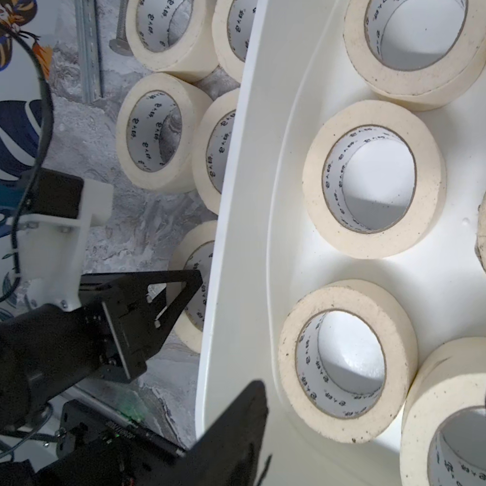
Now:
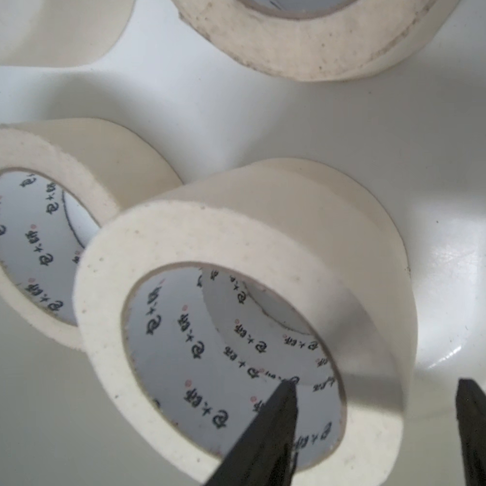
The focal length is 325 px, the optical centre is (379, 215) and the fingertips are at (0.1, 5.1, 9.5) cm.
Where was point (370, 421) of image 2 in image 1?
out of view
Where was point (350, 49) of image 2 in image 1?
out of view
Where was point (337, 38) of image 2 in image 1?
out of view
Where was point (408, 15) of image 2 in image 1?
out of view
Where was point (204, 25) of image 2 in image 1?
out of view
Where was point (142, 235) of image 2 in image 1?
[478, 387]
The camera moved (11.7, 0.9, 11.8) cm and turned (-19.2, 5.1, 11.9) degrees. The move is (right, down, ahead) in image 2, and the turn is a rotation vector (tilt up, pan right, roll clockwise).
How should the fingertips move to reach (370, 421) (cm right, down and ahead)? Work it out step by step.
In image 1: out of view, so can't triangulate
Depth ≈ 9.3 cm
Right of the camera ≈ -0.3 cm
Down from the camera ≈ 5.5 cm
From the fingertips = (right, down, depth) - fingertips = (-0.3, 5.5, 9.3) - (0.1, 5.1, 9.5) = (-0.4, 0.4, -0.2) cm
Between the fingers? yes
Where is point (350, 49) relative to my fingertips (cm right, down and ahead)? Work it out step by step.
In image 1: out of view, so can't triangulate
Depth ≈ 9.9 cm
Right of the camera ≈ -0.9 cm
Down from the camera ≈ -4.7 cm
From the fingertips = (right, down, depth) - fingertips = (-0.9, -4.7, 9.9) - (0.1, 5.1, 9.5) = (-1.0, -9.8, 0.4) cm
Between the fingers? no
